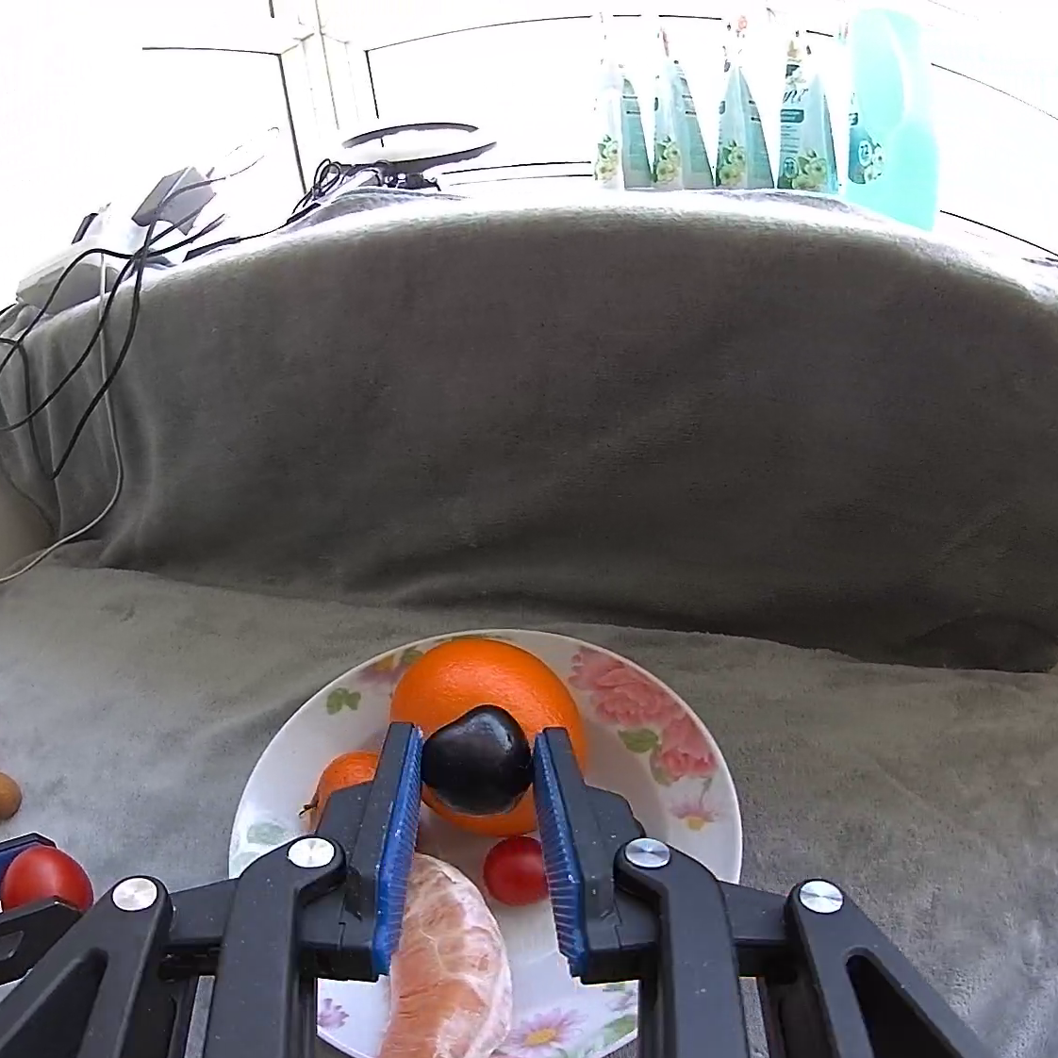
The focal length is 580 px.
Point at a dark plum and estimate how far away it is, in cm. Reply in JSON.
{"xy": [477, 762], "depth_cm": 12.1}
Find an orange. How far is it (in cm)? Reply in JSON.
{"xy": [468, 685], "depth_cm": 18.6}
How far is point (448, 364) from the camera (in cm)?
24.3
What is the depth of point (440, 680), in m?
0.191
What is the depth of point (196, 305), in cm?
25.5
